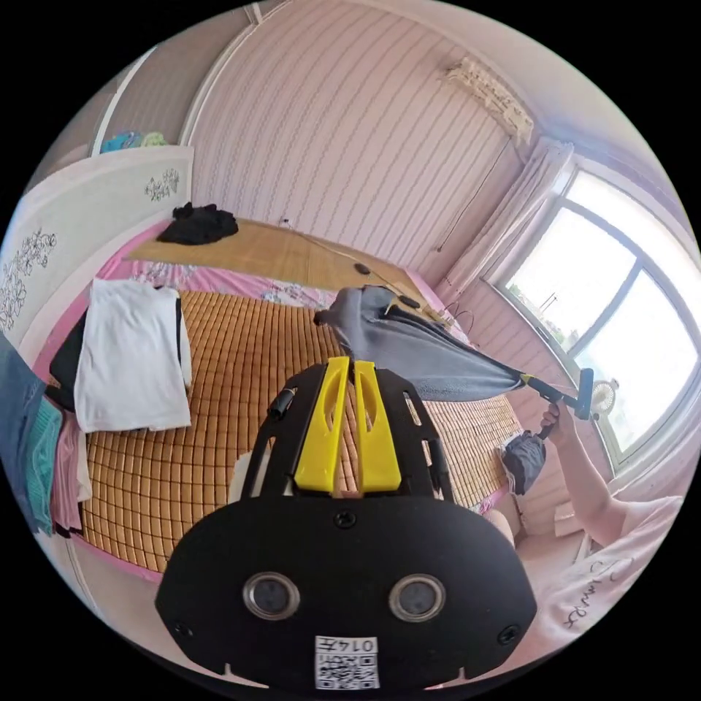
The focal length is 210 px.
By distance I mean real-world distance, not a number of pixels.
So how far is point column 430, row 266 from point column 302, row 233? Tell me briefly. Roughly 1.35 meters in a straight line.
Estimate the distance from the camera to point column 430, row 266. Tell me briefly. Depth: 2.00 meters.
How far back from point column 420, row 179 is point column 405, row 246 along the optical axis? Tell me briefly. By about 0.53 meters.
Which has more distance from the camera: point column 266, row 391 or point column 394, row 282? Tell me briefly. Point column 394, row 282 sits farther back.
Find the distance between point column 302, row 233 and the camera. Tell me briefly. Its depth is about 1.52 meters.
